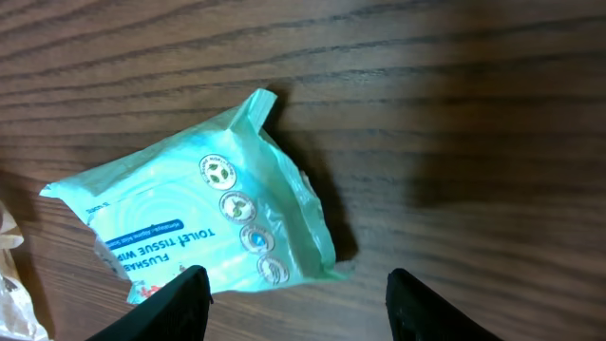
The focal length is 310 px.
(1) The packet near (199, 218) and the surface at (103, 113): which of them is farther from the lens?
Solution: surface at (103, 113)
(2) Depth estimate for the surface at (571, 59), please. Report lengths in millimetres. Roughly is fine. Number only.
Solution: 81
(3) Between the surface at (334, 204) and the surface at (397, 282), what's closest to the camera?
Solution: surface at (397, 282)
(4) how far away is the surface at (126, 125) from the camera in this shot
Report lengths in millimetres. Roughly is fine. Number only.
Solution: 139
